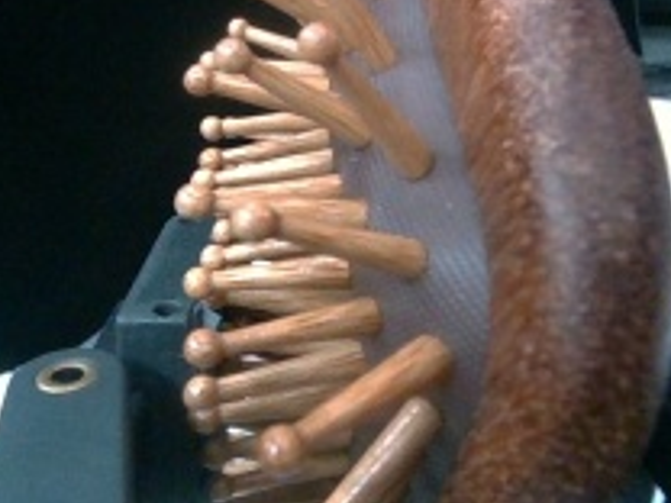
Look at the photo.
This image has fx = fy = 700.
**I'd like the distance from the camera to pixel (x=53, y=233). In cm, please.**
114.9 centimetres.

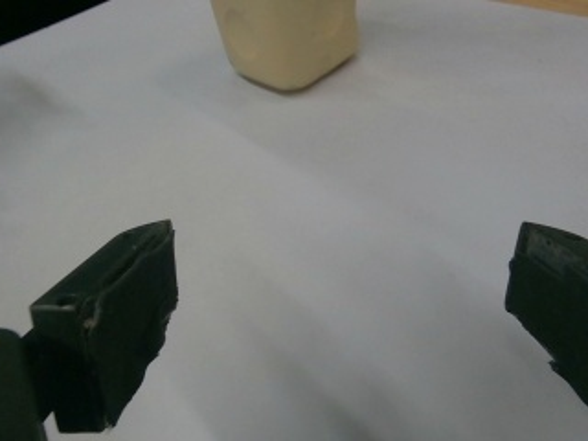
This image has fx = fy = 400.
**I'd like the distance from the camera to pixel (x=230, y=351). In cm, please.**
16.5 centimetres.

